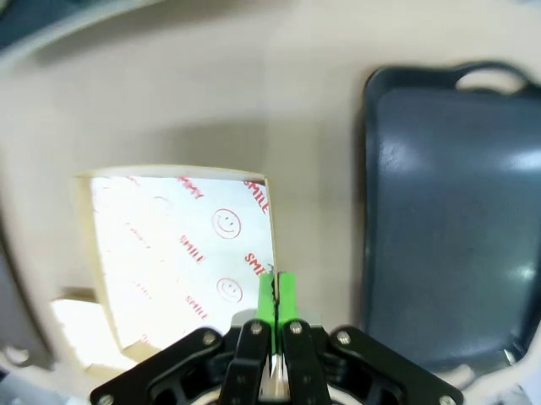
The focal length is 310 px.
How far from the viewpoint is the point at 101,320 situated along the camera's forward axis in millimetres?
341

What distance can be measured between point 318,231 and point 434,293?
0.520ft

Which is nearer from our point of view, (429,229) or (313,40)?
(313,40)

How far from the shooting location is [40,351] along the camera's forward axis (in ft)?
1.299

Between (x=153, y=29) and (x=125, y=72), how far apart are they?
0.052 metres

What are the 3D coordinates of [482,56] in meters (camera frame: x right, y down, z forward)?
(0.216, -0.158, 0.232)

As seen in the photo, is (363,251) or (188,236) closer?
(188,236)

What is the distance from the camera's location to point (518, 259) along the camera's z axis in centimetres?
28.9

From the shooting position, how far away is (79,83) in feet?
0.881

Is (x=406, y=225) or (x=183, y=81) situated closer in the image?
(x=183, y=81)

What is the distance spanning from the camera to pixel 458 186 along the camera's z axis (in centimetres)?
27.1

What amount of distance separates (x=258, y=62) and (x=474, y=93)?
0.214 m

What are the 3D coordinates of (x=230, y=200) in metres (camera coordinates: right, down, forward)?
(-0.021, -0.005, 0.154)

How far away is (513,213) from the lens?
0.899 feet

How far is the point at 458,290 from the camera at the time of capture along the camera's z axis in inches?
12.00

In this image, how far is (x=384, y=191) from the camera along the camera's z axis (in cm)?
27.8

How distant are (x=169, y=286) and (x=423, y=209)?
243 millimetres

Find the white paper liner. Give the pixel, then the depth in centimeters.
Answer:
(174, 248), 16.9 centimeters
